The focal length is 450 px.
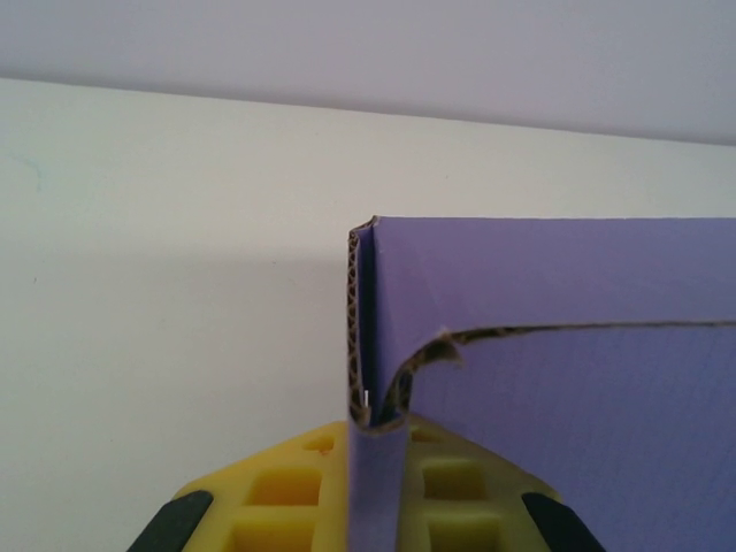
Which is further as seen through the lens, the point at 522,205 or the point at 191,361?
the point at 522,205

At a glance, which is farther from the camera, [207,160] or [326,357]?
[207,160]

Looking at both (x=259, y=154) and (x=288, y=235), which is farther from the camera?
(x=259, y=154)

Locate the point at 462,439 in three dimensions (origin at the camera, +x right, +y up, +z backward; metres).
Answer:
(0.017, -0.029, -0.079)

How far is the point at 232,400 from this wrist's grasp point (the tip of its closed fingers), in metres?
0.172

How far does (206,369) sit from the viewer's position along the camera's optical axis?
255 mm

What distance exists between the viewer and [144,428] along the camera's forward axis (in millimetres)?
228

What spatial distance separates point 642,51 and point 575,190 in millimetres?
166

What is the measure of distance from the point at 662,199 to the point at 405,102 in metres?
0.286

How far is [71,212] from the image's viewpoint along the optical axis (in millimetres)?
315

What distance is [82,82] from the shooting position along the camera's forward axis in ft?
1.368

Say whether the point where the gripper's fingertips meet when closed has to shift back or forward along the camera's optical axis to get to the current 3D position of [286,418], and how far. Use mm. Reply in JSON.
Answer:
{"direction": "forward", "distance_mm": 152}

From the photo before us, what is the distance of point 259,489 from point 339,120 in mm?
432

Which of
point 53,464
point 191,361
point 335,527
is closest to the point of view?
point 335,527

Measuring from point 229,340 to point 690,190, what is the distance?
1.654ft

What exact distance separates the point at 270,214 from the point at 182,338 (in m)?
0.123

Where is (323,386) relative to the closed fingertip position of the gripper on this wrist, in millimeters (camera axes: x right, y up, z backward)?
(-25, -29, -168)

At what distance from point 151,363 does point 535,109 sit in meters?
0.461

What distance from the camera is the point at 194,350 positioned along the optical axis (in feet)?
0.858

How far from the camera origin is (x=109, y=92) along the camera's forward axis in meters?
0.421

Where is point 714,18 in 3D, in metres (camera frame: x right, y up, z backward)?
(0.349, 0.255, -0.445)

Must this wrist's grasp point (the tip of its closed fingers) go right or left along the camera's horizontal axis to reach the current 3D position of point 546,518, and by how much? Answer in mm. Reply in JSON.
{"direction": "right", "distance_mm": 21}

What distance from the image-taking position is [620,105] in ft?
1.667

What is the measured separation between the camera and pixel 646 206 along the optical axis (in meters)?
0.449

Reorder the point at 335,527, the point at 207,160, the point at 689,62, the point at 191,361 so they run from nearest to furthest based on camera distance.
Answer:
the point at 335,527, the point at 191,361, the point at 207,160, the point at 689,62

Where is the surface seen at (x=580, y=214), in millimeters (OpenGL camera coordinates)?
(202, 58, -420)

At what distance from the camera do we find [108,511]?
20.1cm
